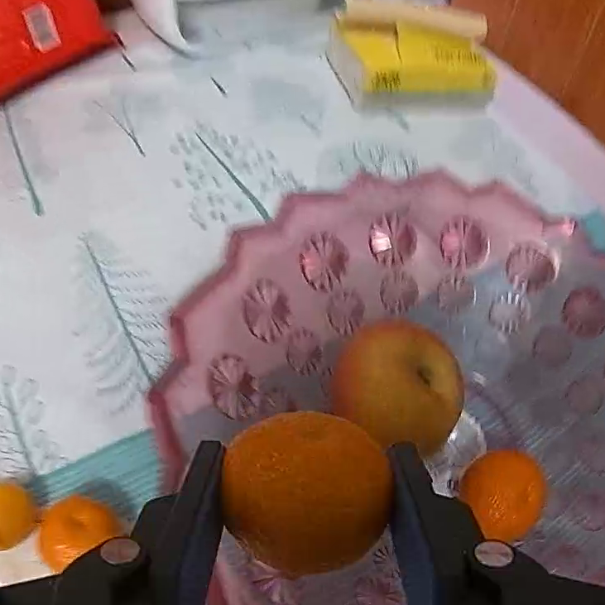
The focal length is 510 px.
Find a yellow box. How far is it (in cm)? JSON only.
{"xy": [414, 54], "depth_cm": 37.7}
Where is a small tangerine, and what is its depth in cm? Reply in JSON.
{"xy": [502, 494], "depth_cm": 20.6}
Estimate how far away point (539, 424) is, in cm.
26.1
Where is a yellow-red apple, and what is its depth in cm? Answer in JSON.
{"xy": [399, 385], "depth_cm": 20.9}
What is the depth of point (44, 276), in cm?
29.4
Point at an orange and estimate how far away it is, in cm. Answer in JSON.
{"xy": [306, 492], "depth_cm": 9.6}
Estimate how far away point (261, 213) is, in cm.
33.6
